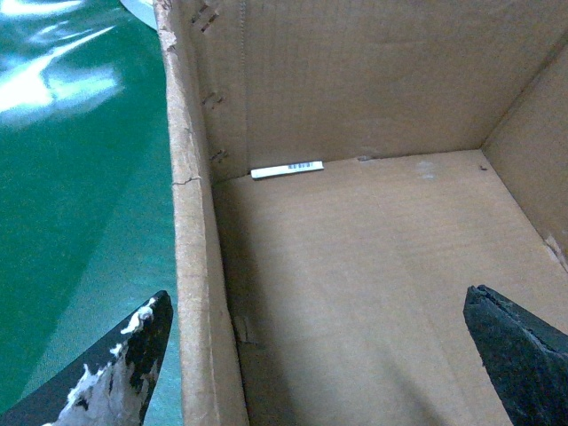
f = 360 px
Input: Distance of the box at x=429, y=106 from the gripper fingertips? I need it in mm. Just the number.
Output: 276
